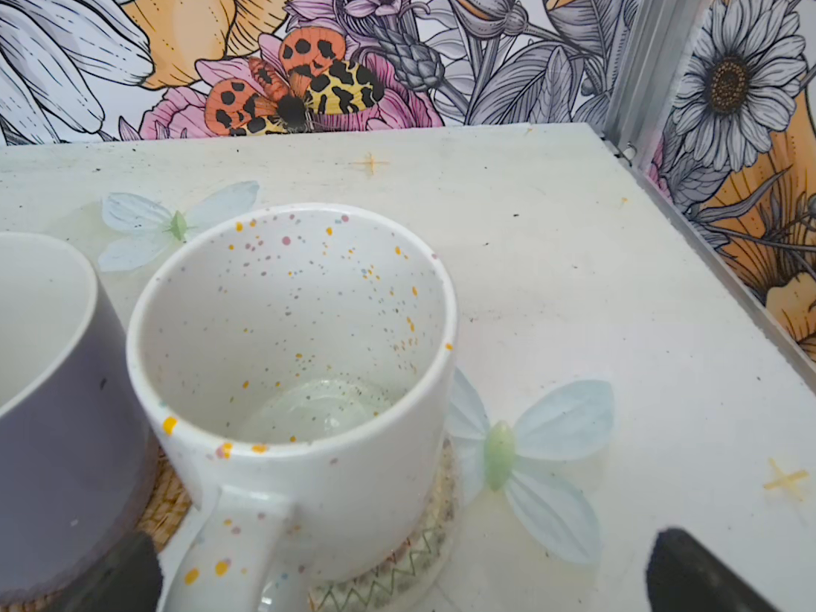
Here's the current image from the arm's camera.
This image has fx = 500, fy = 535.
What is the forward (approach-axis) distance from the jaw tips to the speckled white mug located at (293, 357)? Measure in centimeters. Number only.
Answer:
10.8
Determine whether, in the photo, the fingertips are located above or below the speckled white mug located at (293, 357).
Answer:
Below.
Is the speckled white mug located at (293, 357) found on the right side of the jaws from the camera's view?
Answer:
No.
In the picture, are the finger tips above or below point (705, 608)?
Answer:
Above.
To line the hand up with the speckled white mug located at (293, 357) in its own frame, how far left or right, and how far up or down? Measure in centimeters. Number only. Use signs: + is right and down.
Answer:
(-4.8, 3.7)
